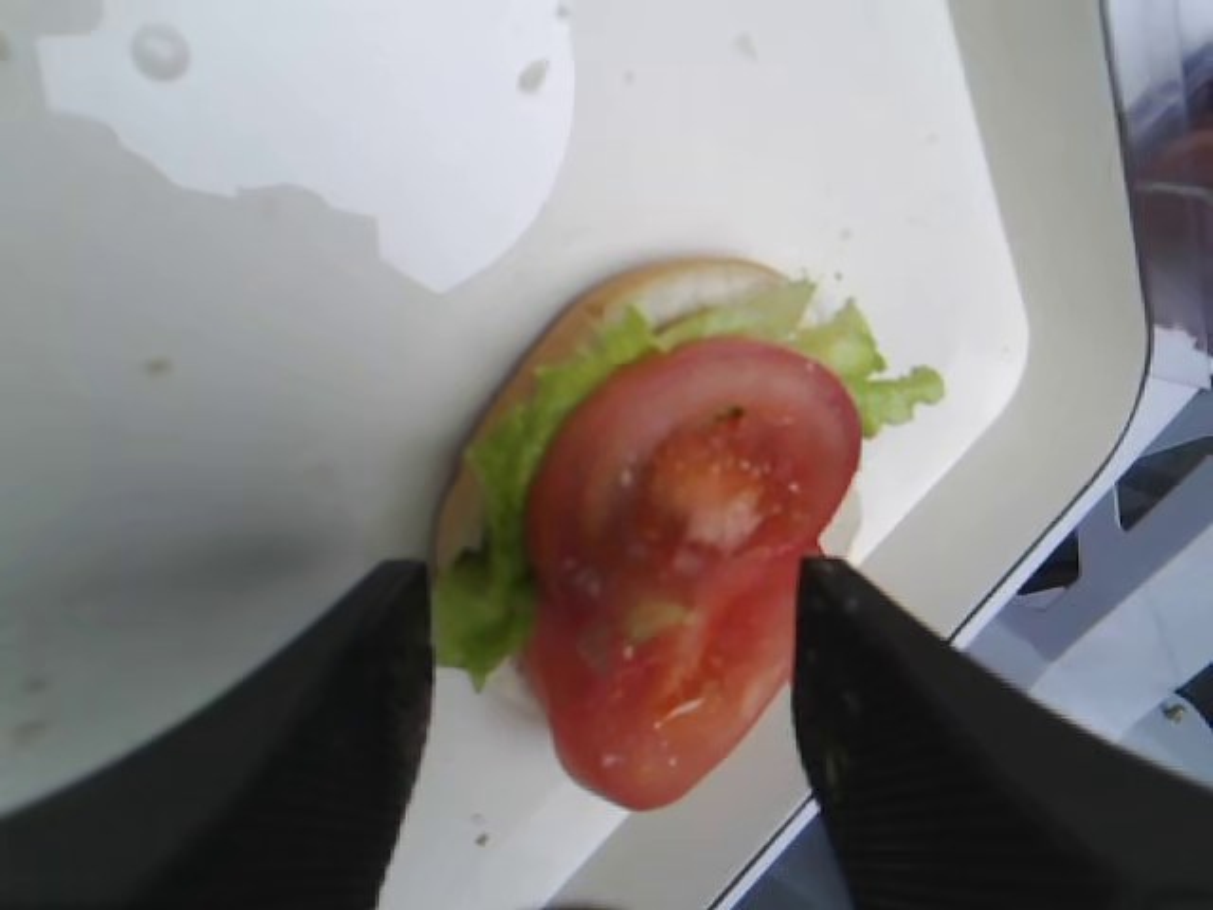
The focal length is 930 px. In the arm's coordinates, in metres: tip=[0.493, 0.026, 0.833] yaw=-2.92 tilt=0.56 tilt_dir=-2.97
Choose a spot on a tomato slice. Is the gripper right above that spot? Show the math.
Tomato slice: at (690, 552)
Spot straight below the gripper: (541, 556)
Offset right in the picture: about 0.025 m
Offset up in the picture: about -0.005 m
Picture right, in the arm's axes = (cos(yaw), sin(yaw)) = (cos(-2.92), sin(-2.92)) = (-0.976, -0.220)
Picture up, in the arm's axes = (-sin(yaw), cos(yaw)) = (0.220, -0.976)
Move = offset right * picture right + offset up * picture up = 0.025 * (-0.976, -0.220) + (-0.005) * (0.220, -0.976) = (-0.026, -0.001) m
New position = tip + move = (0.493, 0.026) + (-0.026, -0.001) = (0.467, 0.025) m
Length of the move = sqrt((-0.026)^2 + (-0.001)^2) = 0.026 m
Lined up (within 0.02 m)? 0.026 >= 0.02, so no
